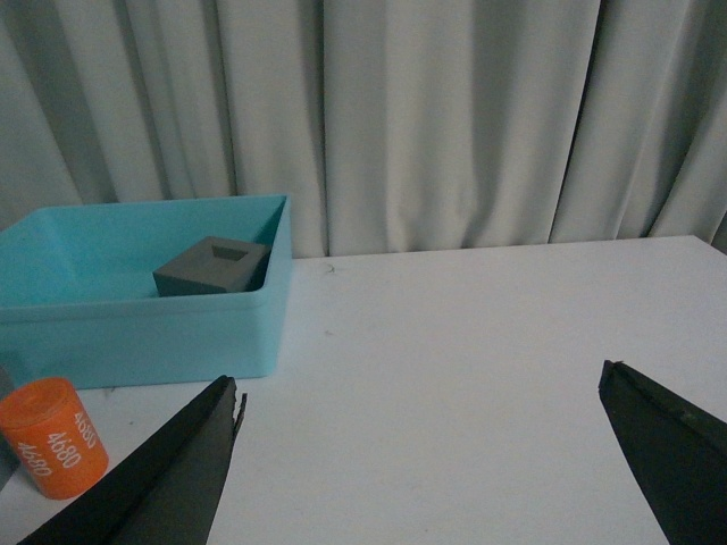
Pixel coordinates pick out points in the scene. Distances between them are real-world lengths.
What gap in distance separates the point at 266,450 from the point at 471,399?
18.6 centimetres

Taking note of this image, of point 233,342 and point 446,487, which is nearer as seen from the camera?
point 446,487

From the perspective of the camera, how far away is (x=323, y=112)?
0.547m

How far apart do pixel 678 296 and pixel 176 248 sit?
0.637m

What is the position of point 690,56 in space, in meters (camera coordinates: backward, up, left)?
(-0.535, 0.265, -0.389)

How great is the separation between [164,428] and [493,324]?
0.463 meters

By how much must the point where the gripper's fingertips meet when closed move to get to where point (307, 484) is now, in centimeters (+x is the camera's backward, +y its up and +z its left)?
(-24.2, -13.4, 5.1)

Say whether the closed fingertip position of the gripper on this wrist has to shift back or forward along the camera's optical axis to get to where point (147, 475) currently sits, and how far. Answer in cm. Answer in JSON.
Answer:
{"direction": "back", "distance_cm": 3.1}

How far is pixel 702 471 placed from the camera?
2.91 inches

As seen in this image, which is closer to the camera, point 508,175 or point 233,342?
point 233,342

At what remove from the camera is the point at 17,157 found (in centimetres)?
54.5

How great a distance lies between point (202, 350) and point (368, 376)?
15.8 centimetres

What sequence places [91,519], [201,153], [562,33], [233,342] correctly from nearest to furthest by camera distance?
[91,519] → [233,342] → [562,33] → [201,153]

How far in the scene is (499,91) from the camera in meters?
0.540

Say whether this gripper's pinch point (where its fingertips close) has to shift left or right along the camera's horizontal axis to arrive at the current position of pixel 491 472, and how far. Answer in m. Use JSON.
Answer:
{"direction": "right", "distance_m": 0.090}

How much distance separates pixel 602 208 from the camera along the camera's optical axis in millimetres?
627

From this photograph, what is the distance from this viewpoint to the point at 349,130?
536 millimetres

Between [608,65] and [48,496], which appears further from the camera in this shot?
[608,65]

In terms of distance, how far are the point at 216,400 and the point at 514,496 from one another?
308 mm

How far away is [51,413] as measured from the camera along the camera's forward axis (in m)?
0.303

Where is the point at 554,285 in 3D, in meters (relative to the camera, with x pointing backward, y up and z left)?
(-0.570, -0.010, -0.241)

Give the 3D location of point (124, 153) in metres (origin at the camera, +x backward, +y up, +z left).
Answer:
(-0.546, 0.151, 0.291)

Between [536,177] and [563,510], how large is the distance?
415 millimetres

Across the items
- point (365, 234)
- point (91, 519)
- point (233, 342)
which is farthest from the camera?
point (365, 234)

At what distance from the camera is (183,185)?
1.898 feet

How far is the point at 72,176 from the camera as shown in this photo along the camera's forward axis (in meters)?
0.578

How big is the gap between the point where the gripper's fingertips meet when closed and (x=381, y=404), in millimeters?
323
